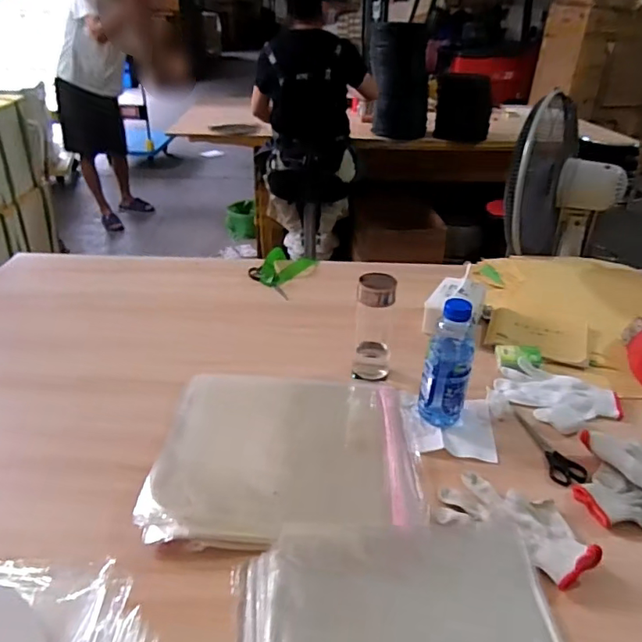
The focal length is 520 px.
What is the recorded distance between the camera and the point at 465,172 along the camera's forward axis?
2467 mm

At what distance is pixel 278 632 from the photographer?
53.5cm

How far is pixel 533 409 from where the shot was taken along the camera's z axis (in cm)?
83.8

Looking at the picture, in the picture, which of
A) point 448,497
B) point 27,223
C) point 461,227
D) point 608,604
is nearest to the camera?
point 608,604

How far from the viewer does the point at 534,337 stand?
1.03 meters

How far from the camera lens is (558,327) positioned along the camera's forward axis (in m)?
1.02

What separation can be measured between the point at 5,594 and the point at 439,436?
1.872 feet

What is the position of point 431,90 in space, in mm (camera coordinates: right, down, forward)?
(552, -1152, 2597)

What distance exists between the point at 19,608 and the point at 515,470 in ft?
2.02

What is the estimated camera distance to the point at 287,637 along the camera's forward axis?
0.53 meters

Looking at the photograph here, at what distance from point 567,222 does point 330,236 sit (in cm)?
139.5

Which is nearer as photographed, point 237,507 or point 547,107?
point 237,507

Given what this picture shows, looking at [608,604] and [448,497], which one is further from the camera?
[448,497]

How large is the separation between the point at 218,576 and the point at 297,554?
9.2cm

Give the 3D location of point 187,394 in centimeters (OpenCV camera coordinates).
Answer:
(-21.4, 11.7, 83.1)

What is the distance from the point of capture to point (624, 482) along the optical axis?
2.335ft

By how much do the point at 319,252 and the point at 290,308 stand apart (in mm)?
1501

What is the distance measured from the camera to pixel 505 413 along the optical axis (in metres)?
0.82

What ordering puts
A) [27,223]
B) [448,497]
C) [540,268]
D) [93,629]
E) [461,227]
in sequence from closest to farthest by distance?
[93,629], [448,497], [540,268], [27,223], [461,227]

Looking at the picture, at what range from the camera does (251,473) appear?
70.1cm

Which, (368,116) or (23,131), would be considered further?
(368,116)

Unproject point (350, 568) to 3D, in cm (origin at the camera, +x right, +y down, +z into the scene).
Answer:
(3.3, 27.8, 58.6)

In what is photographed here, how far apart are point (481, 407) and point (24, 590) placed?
2.196 ft
